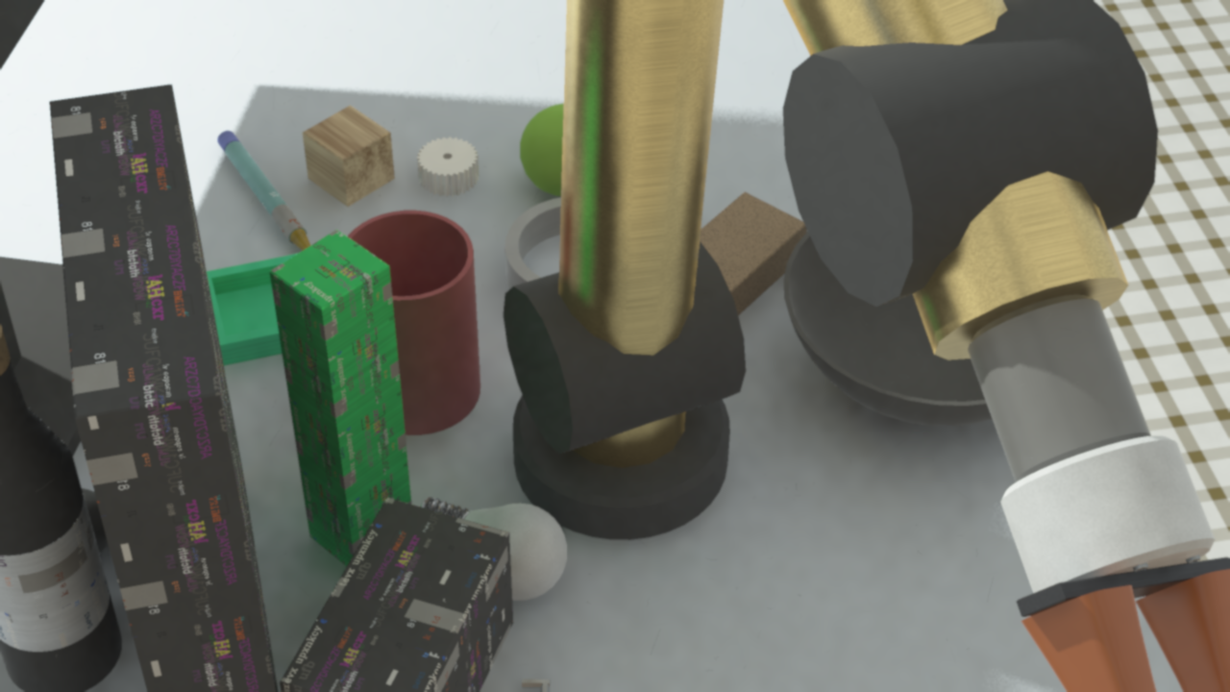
the box at (342, 387) depth	99 centimetres
direct distance the marker at (263, 189)–the block at (349, 155)	6 centimetres
farther from camera (point (179, 18) vs point (496, 489))	point (179, 18)
